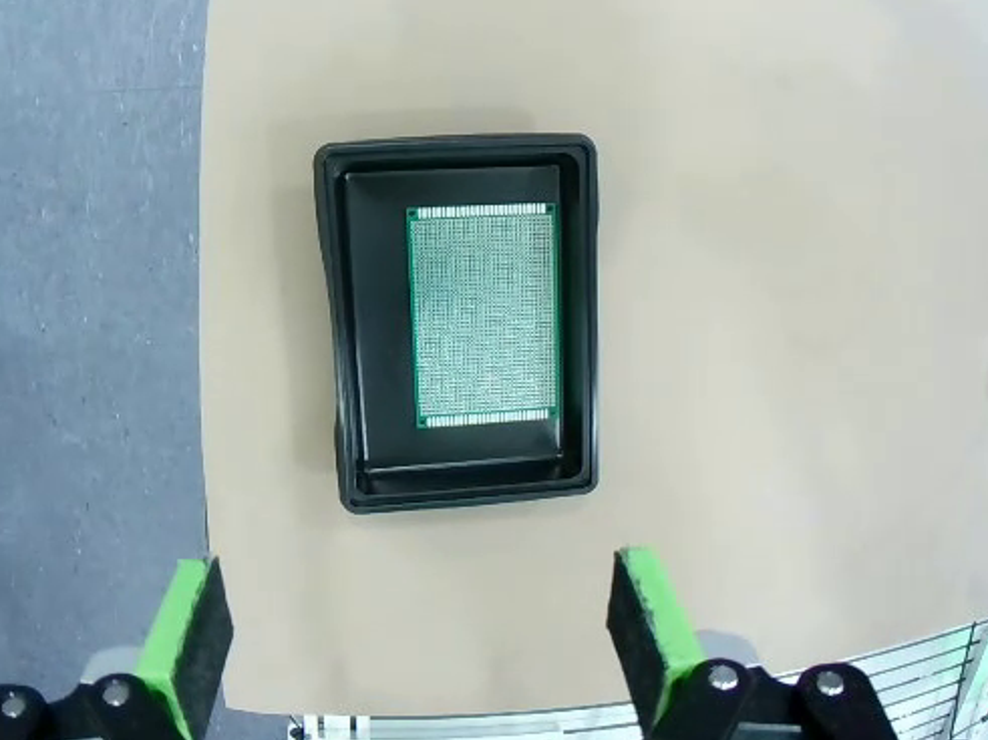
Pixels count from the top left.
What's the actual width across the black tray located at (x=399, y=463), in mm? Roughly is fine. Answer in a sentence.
It measures about 133 millimeters.
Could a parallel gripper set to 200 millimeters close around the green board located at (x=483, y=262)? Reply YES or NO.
YES
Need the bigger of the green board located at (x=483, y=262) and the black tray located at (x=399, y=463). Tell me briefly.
Larger one: the black tray.
